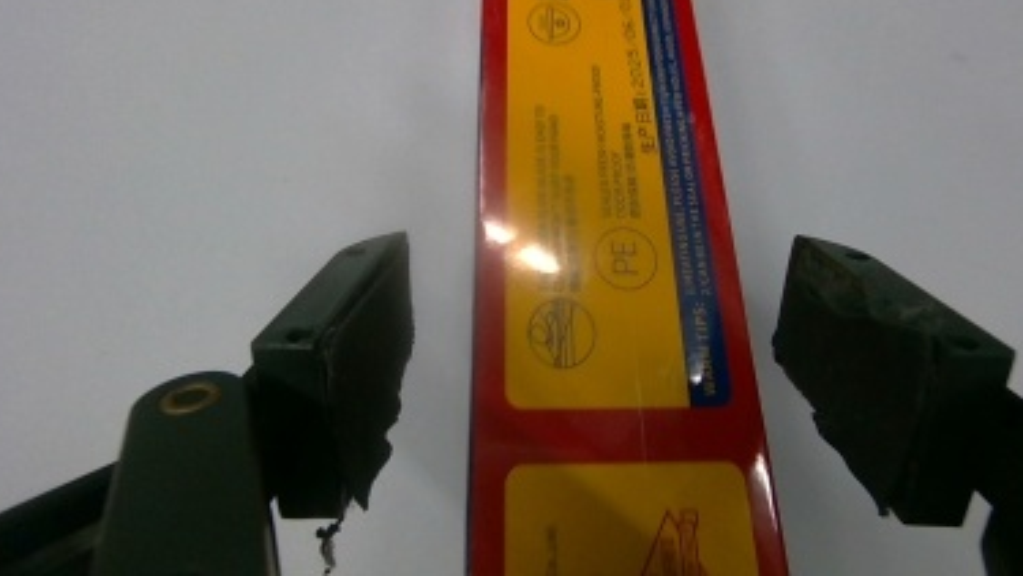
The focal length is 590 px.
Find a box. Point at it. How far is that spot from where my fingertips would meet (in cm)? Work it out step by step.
Where the fingertips would meet: at (582, 293), depth ≈ 11.2 cm
Box: at (620, 476), depth ≈ 10.2 cm
Ahead = object depth − fingertip depth = 10.2 − 11.2 = -1.0 cm
Right of the fingertips ≈ 0.6 cm
Down from the fingertips ≈ 3.1 cm
Total distance = √(ahead² + right² + down²) = √((-1.0)² + 0.6² + 3.1²) = 3.3 cm
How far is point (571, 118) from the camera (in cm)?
12.9
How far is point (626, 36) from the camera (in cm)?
13.8
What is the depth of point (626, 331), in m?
0.111
